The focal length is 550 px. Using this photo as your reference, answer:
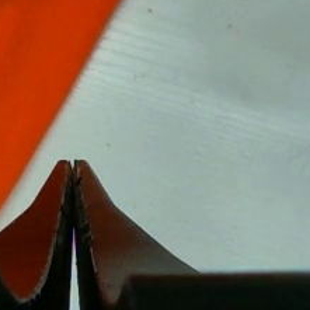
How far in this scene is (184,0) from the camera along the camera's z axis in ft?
0.74

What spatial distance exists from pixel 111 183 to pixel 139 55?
6.4cm

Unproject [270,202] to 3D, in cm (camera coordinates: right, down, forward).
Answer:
(4.8, 2.0, 24.8)

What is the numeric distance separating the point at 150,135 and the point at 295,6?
0.08 meters

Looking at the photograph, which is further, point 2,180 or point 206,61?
point 2,180

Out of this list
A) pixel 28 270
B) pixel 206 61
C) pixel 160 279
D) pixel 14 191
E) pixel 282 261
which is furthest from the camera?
pixel 14 191

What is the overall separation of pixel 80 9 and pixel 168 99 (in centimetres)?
5.5

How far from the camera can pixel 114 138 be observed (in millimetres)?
257

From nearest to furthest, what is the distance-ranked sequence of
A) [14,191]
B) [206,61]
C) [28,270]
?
[28,270] → [206,61] → [14,191]

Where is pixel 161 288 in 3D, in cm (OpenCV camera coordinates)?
(0.0, 0.8, 3.5)

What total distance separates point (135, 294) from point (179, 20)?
20.4 centimetres

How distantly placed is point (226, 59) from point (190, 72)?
0.02 m

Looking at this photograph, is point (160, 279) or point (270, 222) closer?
point (160, 279)

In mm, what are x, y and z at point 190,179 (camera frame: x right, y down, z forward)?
(15, 10, 254)

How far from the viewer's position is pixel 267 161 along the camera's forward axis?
0.24 metres

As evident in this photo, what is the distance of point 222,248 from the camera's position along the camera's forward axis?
0.26 m

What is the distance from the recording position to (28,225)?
9.8 cm

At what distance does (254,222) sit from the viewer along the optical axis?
254 millimetres

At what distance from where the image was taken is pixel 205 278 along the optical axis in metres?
0.04

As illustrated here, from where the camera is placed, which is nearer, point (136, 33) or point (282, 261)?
point (136, 33)

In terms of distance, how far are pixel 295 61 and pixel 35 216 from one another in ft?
0.49

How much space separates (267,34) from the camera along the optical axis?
0.728ft

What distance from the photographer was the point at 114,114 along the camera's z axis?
0.25 m
